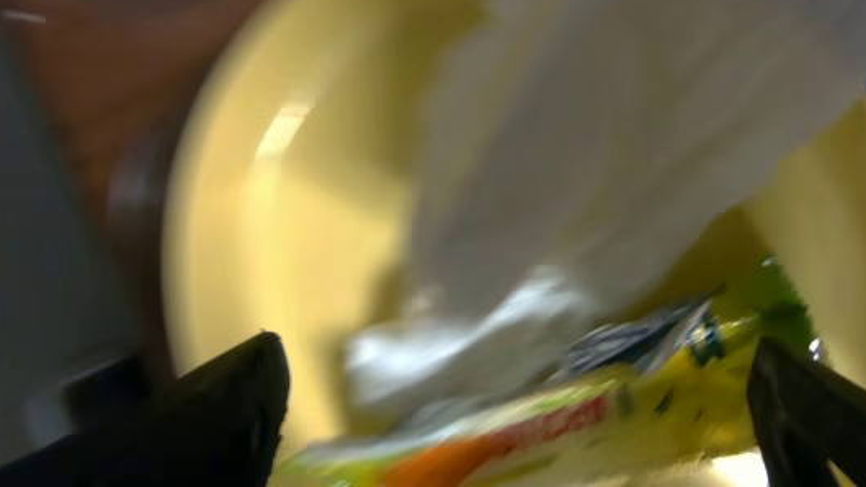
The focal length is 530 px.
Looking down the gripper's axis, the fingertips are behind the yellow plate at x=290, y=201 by 6.8cm.
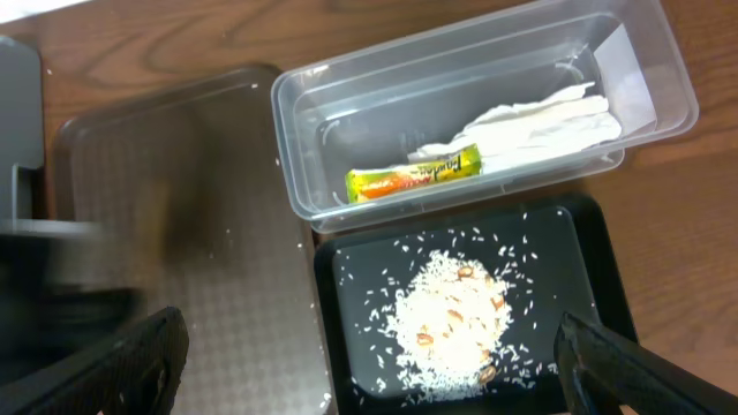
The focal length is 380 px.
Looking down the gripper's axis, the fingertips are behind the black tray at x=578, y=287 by 22.3cm.
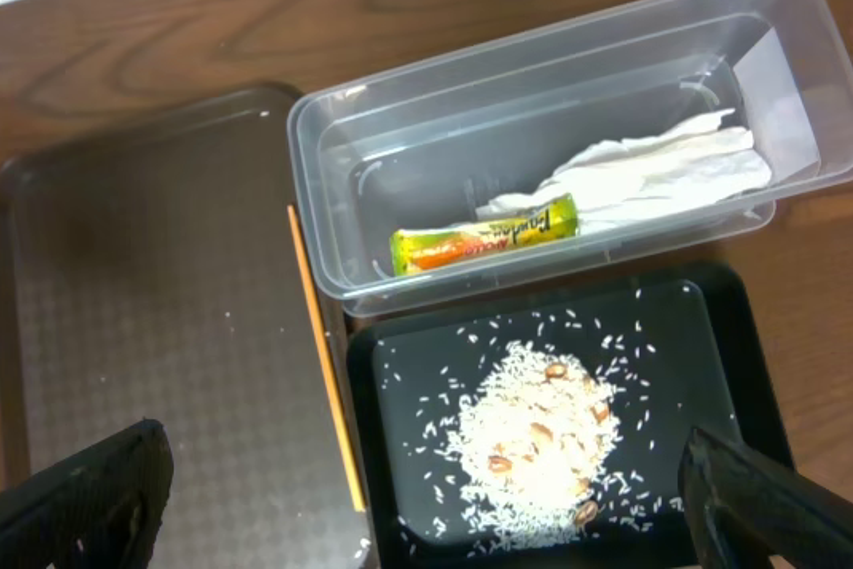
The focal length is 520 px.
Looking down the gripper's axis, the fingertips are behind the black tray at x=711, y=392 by 22.3cm.
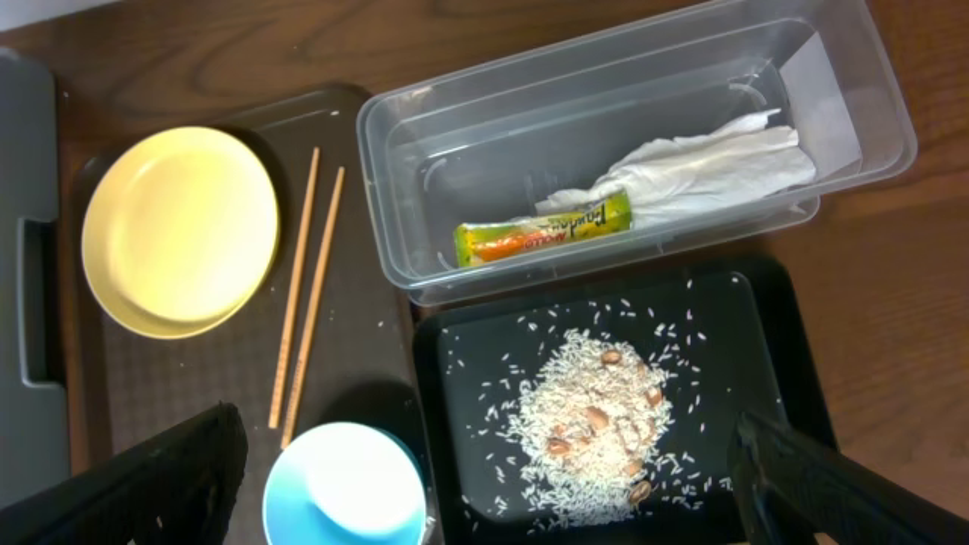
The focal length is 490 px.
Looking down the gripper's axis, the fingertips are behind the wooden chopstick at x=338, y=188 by 34.1cm.
